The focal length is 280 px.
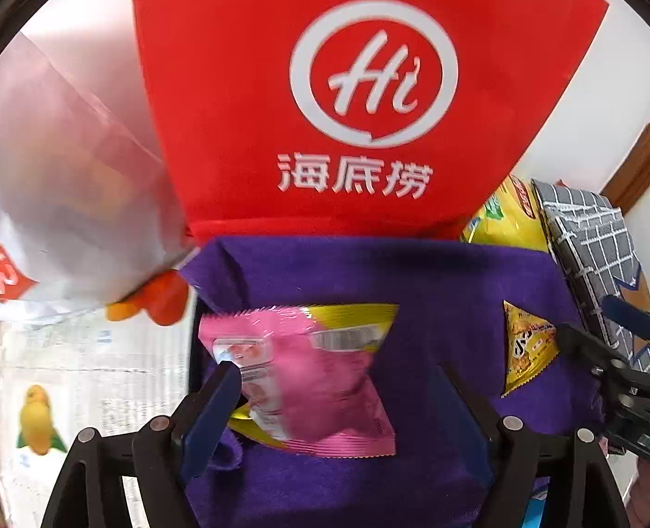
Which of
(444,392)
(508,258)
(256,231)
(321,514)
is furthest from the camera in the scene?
(508,258)

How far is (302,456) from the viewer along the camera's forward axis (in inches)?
5.70

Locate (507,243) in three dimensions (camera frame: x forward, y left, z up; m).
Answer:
(0.234, -0.176, 0.023)

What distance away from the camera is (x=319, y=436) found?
5.24 inches

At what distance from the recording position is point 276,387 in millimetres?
131

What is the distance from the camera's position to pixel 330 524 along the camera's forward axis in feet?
0.372

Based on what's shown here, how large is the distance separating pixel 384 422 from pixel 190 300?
164mm

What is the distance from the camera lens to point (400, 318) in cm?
20.6

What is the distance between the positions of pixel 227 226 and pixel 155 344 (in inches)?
4.02

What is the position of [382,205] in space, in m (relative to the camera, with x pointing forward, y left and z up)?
(0.186, -0.038, 0.040)

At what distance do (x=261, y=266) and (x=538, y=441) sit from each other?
192 mm

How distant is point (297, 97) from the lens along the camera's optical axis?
0.392 feet

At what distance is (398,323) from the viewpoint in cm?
20.4

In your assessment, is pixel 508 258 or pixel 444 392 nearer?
pixel 444 392

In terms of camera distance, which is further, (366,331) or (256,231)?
(256,231)

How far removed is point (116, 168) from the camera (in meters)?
0.139

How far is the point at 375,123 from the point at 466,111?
0.053m

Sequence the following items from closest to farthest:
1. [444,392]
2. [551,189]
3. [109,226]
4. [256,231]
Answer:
[444,392] → [109,226] → [256,231] → [551,189]

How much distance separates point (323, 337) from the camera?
5.46 inches

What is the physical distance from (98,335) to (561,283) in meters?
0.426

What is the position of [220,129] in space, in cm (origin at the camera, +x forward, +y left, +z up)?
(12.7, 5.3, 7.0)

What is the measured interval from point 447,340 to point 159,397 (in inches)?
8.57

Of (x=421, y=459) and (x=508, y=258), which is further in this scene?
(x=508, y=258)
